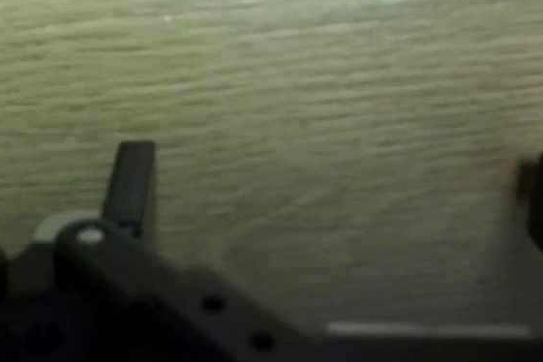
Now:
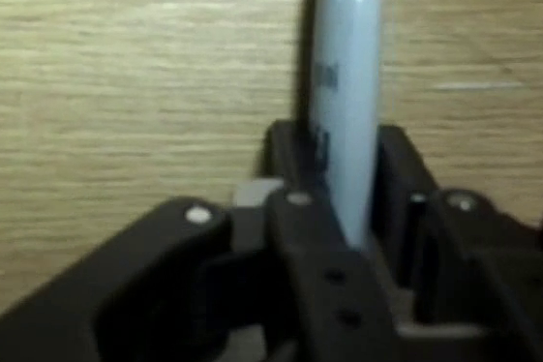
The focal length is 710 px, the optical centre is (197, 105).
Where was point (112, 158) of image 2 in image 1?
[539, 61]
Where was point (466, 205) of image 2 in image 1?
on the gripper
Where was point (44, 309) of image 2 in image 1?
on the gripper
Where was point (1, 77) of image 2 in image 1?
out of view
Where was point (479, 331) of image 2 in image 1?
on the gripper
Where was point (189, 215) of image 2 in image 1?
on the gripper
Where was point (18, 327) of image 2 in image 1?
on the gripper
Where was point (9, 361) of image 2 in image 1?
on the gripper
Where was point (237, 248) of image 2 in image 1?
on the gripper
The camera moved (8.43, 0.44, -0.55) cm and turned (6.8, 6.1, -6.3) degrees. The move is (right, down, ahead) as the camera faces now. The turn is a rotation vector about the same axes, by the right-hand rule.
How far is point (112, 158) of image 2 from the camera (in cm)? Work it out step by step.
Same point in image 1: (539, 61)
Lens distortion: small
With the camera's turn undone = (539, 61) rotated by (-6.8, -6.1, 6.3) degrees = (449, 178)
Shift in x = 449 − 112 = 337 px
Pixels from centre = 449 − 197 = 252 px
Depth = (focal length × move right − pixels from centre × move ahead) ÷ shift = (710 × 8.43 − 252 × (-0.55)) ÷ 337 = (5985.3 − (-138.6)) ÷ 337 = 6123.9 ÷ 337 = 18.2 cm
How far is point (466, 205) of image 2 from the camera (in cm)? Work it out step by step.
Same point in image 1: it moves with the camera, so can't triangulate
Depth by eye ≈ 12.6 cm
